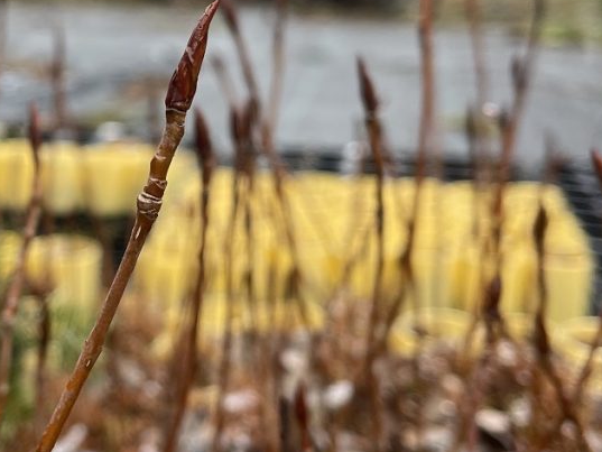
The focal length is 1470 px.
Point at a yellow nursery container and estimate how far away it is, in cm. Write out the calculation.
Pixel: (432, 330)
Edge pixels: (387, 334), (479, 329)
Span in pixels = √((479 − 387)² + (334 − 329)²) = 92 px
Actual span ≈ 5.8 cm
Depth = focal length × actual span / span in pixels = 1470 × 5.8 / 92 = 92.7 cm
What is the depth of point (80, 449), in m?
0.85
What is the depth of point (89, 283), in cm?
98.1
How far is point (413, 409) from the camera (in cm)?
86.5
